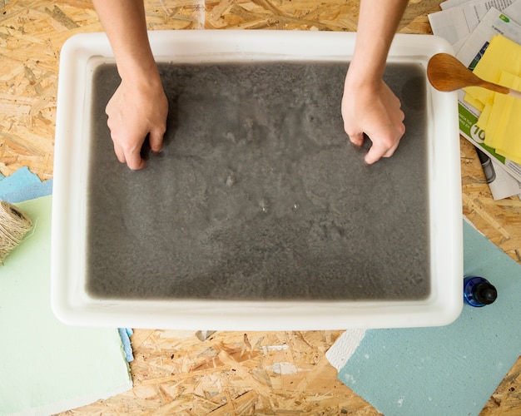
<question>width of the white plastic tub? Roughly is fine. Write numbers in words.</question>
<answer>fifty-six centimetres</answer>
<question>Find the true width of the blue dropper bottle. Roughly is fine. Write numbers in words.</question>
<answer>five centimetres</answer>
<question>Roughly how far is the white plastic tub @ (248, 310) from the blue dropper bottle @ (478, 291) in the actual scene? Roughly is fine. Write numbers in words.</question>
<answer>thirty-seven centimetres</answer>
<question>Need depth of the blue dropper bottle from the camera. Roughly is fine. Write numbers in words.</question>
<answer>one hundred centimetres</answer>
